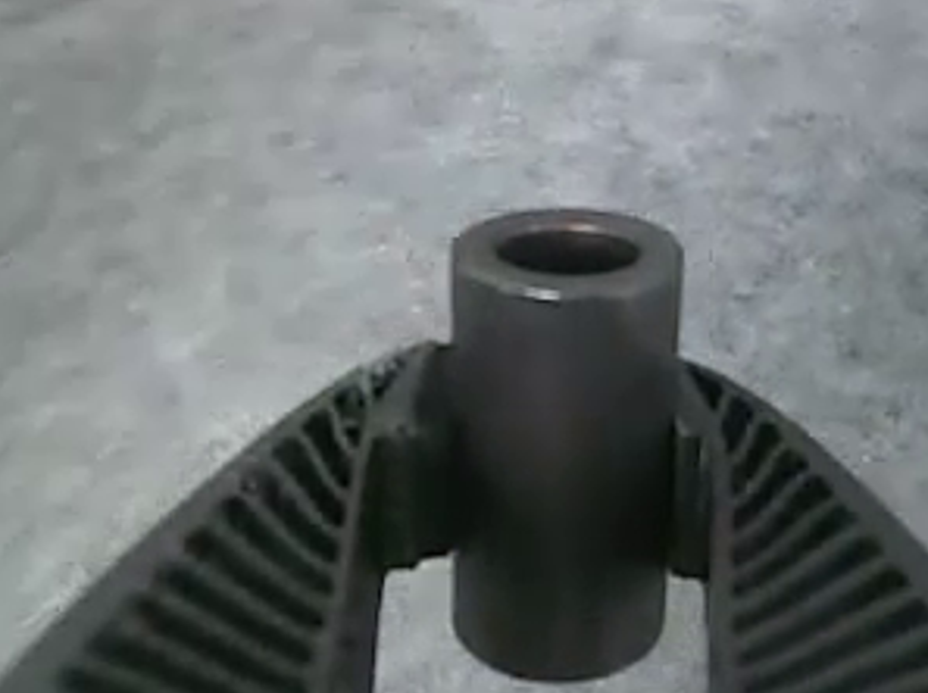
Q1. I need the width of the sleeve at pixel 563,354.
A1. 18 millimetres

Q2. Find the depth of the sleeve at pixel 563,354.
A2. 116 millimetres

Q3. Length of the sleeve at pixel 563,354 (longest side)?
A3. 42 millimetres

